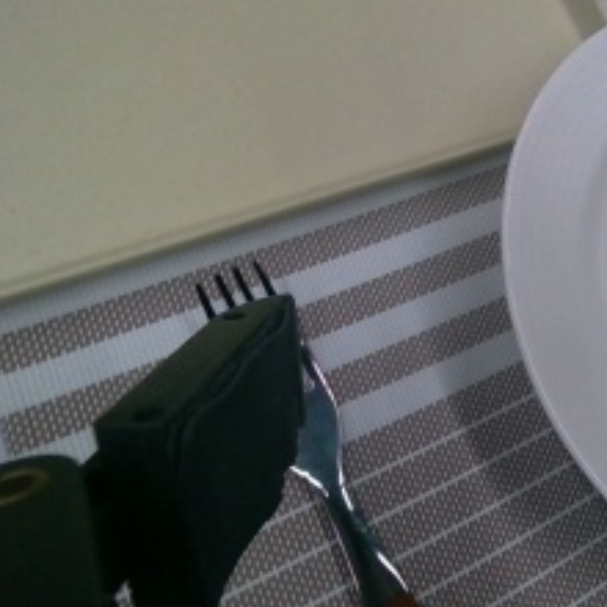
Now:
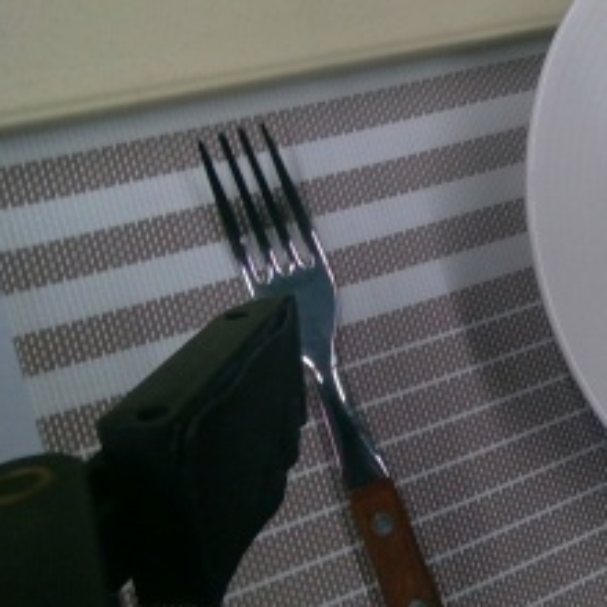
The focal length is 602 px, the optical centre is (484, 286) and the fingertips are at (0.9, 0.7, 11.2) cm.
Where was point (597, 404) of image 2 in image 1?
[599, 482]
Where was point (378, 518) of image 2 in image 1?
out of view
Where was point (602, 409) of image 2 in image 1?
[606, 487]
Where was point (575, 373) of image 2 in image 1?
[573, 453]
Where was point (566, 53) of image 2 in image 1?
[529, 153]
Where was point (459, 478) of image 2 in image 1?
[479, 583]
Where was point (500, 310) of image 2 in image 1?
[498, 407]
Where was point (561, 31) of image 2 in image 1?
[522, 133]
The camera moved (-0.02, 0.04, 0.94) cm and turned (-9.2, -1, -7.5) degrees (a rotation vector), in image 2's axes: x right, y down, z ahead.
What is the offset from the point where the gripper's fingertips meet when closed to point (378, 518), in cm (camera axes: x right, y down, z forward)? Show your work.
In image 1: out of view, so can't triangulate
Estimated depth ≈ 17.4 cm
Right of the camera = (x − centre x) × depth / focal length = (378 − 484) × 17.4 / 602 = -3.1 cm
Down from the camera = (y − centre y) × depth / focal length = (518 − 286) × 17.4 / 602 = 6.7 cm
Offset = (right, down, depth) − fingertips = (-3.1, 6.7, 17.4) − (0.9, 0.7, 11.2) = (-4.0, 6.0, 6.2) cm
Is that point where the fingertips would close? no
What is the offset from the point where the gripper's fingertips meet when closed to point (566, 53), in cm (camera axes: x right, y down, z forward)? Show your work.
In image 1: (529, 153)
Lens distortion: small
Without the rotation = (529, 153) rotated by (9.2, 1, 7.5) degrees = (566, 55)
Disparity in y = 55 − 53 = 2 px, too small to triangulate
Estimated depth ≈ 17.0 cm
Right of the camera = (x − centre x) × depth / focal length = (566 − 484) × 17.0 / 602 = 2.3 cm
Down from the camera = (y − centre y) × depth / focal length = (53 − 286) × 17.0 / 602 = -6.6 cm
Offset = (right, down, depth) − fingertips = (2.3, -6.6, 17.0) − (0.9, 0.7, 11.2) = (1.4, -7.3, 5.8) cm
Is that point where the fingertips would close? no
